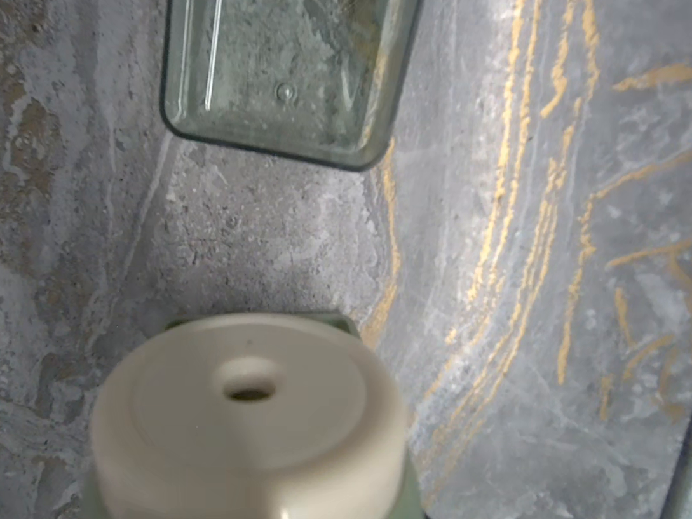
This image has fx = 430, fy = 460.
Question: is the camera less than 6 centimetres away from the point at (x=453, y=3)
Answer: no

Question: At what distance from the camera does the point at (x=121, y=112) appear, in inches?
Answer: 4 inches

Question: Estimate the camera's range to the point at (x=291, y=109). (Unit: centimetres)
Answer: 11 centimetres

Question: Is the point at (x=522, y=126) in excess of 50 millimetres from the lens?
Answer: yes

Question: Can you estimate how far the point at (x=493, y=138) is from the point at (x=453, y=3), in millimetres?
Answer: 32 millimetres

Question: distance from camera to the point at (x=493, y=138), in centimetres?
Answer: 12 centimetres

